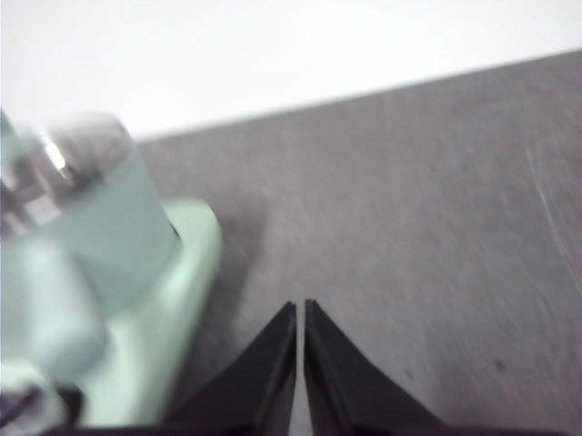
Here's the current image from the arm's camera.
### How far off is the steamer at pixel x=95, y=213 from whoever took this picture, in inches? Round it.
10 in.

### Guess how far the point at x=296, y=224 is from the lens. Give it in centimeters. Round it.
That's 41 cm.

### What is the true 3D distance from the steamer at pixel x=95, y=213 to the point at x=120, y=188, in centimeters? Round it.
approx 2 cm

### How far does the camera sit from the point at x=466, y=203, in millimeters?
Looks like 377 mm.

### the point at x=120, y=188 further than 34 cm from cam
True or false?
False.

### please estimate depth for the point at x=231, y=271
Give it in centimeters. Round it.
It's 37 cm away.

